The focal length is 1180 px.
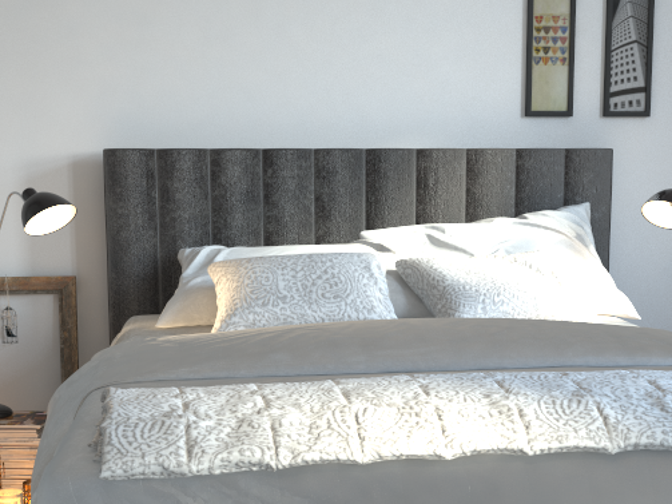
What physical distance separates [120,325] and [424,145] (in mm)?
1191

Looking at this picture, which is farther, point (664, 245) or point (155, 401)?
point (664, 245)

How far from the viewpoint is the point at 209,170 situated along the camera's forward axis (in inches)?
152

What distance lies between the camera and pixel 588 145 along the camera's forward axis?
163 inches

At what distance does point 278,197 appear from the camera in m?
3.88

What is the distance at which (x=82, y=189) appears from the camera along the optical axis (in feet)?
13.0

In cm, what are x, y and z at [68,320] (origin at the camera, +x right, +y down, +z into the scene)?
(-89, 23, 395)

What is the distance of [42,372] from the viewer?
4.00 m

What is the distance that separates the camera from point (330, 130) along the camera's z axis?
405 cm

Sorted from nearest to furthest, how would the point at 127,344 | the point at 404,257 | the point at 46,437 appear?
the point at 46,437 → the point at 127,344 → the point at 404,257

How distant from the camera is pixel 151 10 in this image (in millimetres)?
3948

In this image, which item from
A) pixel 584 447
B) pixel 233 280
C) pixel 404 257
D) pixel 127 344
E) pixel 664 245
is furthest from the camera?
pixel 664 245

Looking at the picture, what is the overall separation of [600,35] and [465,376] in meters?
2.24

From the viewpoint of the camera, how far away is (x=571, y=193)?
3.99 m

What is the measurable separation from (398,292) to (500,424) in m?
1.48

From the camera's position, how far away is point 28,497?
332 cm

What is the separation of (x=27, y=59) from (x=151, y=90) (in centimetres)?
41

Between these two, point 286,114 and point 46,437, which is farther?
point 286,114

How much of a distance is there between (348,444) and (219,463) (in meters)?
0.21

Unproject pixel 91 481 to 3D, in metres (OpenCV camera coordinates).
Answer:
(-0.39, 0.37, 1.88)

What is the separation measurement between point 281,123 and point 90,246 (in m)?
0.76

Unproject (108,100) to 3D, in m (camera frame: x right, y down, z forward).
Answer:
(-0.75, -0.49, 3.96)
